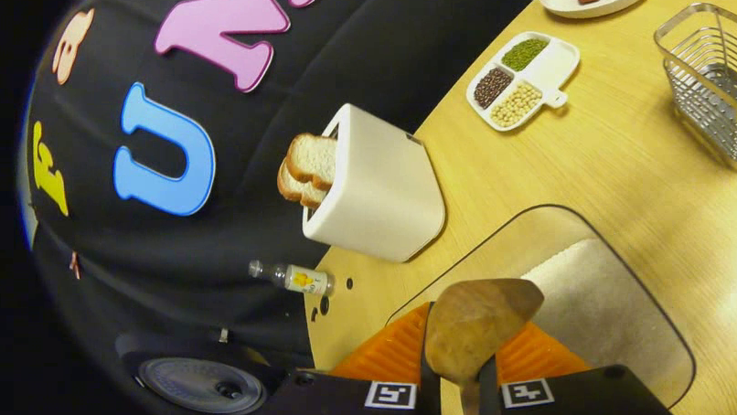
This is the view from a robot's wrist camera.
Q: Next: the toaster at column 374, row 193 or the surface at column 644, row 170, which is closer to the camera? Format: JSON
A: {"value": "surface at column 644, row 170"}
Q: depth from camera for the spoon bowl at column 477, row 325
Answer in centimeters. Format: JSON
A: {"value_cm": 9.0}
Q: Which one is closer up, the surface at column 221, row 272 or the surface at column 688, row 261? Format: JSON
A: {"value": "surface at column 688, row 261"}
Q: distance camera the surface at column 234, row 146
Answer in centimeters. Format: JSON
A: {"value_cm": 56.0}
